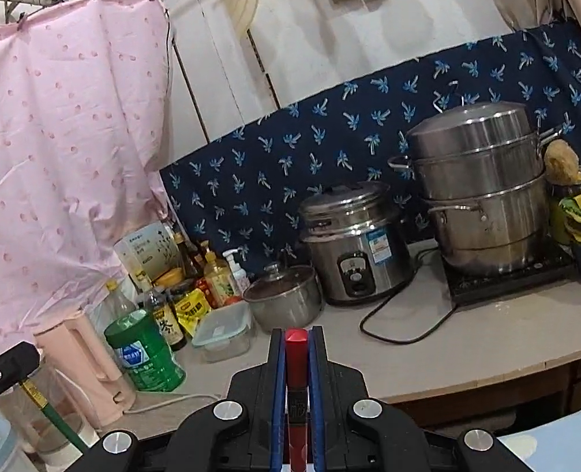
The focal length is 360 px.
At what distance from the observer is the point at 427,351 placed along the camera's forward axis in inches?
22.45

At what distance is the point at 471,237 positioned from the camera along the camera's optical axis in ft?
2.04

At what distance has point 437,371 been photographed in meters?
0.52

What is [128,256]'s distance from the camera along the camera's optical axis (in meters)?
1.03

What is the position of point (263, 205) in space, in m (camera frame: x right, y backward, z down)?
(-0.087, -1.148, -0.097)

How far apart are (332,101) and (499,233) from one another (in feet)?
1.93

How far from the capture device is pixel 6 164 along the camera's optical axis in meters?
0.65

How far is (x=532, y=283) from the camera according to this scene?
0.59 meters

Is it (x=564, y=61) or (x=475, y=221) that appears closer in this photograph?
(x=475, y=221)

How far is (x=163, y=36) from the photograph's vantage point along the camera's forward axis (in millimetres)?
1099

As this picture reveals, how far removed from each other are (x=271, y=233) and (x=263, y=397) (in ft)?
3.65

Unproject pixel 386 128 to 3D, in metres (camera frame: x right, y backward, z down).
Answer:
(0.264, -0.935, -0.300)

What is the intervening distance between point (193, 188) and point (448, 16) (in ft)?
3.33

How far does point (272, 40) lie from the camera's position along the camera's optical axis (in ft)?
3.45

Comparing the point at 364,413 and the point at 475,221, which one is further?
the point at 475,221

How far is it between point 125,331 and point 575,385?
3.184ft

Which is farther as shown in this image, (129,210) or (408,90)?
(129,210)
